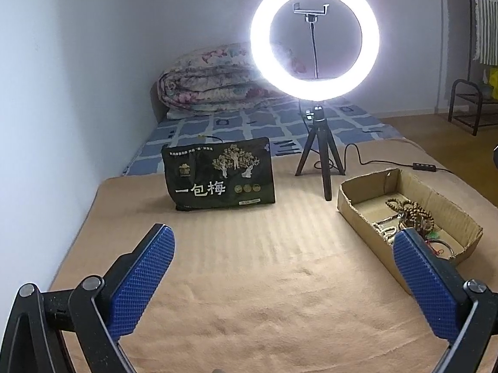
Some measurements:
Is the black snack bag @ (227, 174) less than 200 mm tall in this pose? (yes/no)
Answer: Yes.
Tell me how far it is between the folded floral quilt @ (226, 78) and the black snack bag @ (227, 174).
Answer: About 815 mm.
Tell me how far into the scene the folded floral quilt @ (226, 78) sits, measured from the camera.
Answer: About 1243 mm.
